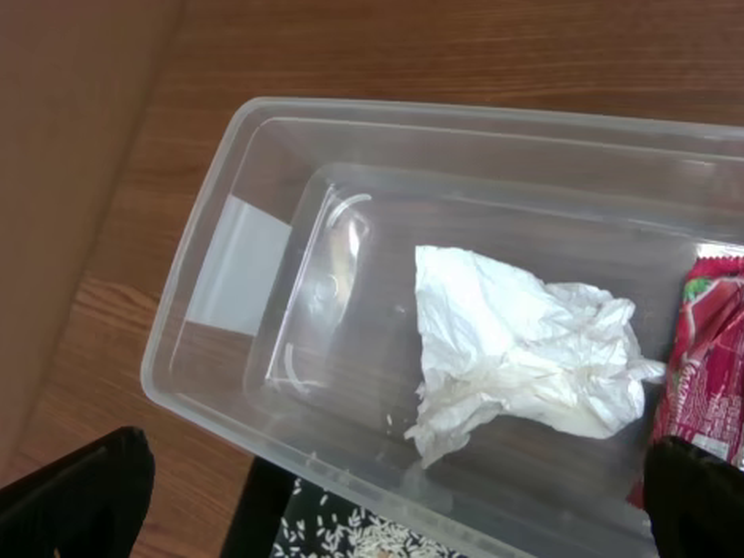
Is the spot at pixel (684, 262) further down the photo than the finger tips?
No
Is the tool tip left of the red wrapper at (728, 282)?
Yes
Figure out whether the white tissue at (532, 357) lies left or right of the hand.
right
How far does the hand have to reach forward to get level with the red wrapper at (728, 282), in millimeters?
158
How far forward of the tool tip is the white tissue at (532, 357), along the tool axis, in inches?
6.0
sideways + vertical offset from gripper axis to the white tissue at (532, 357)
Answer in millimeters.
right by 69, then down by 86
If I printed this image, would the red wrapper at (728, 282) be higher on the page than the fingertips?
Yes
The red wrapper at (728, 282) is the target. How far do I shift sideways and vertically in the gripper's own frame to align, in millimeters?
right by 164, then down by 44
